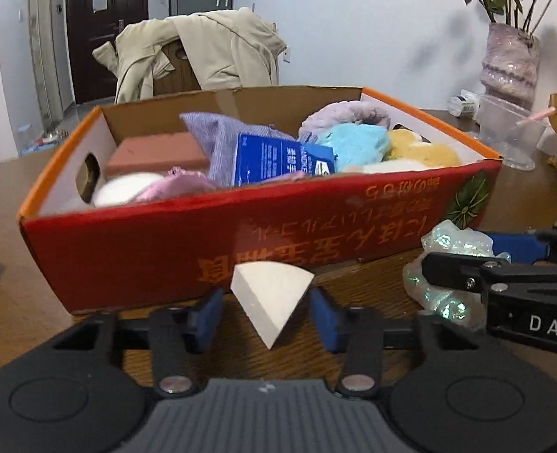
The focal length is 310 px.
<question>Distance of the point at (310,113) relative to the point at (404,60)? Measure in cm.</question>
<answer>71.6</answer>
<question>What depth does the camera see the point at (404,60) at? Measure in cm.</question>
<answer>84.2</answer>
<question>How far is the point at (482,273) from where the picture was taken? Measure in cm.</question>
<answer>11.5</answer>
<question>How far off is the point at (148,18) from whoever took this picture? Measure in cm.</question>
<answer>327.5</answer>
